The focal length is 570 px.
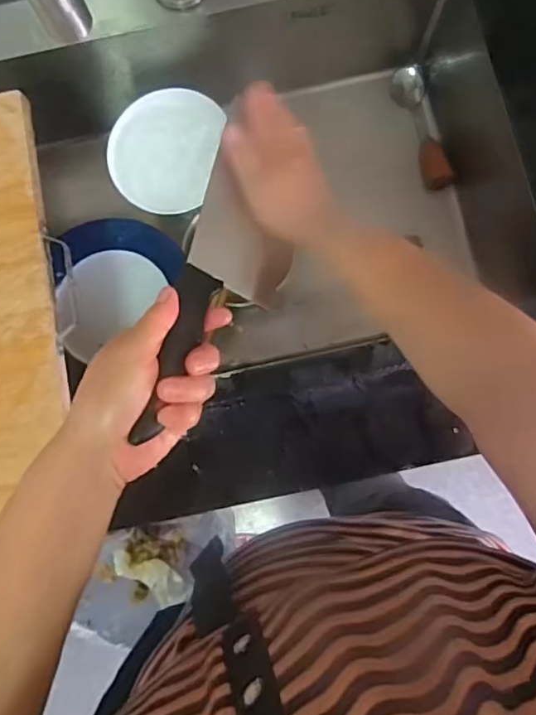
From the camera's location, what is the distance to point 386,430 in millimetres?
506

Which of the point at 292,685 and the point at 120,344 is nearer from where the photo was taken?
the point at 292,685

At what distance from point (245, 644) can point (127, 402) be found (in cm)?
13.9

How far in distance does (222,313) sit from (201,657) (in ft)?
0.653

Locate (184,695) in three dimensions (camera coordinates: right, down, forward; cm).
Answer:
(-3.8, 15.1, 29.4)

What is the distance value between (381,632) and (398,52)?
0.686 m

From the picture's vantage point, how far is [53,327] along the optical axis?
1.647ft

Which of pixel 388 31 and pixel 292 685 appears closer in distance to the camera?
pixel 292 685

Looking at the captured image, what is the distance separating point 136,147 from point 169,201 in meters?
0.074

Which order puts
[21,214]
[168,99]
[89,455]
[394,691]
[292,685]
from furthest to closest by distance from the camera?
[168,99], [21,214], [89,455], [292,685], [394,691]

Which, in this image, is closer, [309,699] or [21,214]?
[309,699]

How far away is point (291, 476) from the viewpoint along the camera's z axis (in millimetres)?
518

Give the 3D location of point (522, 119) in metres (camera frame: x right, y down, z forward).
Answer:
(0.238, -0.225, 0.503)

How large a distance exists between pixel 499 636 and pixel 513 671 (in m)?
0.018

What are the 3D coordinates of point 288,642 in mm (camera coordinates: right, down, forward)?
(10, 124, 281)

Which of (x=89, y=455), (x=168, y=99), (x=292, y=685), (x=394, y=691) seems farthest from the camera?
(x=168, y=99)

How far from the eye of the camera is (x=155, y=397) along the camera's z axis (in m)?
0.350

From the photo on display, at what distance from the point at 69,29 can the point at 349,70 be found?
55.7 cm

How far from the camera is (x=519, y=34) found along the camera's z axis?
1.669 feet

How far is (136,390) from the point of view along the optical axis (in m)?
0.346

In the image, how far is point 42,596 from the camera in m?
0.320

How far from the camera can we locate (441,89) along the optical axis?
25.49 inches

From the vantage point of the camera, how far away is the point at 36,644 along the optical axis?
32.0 cm
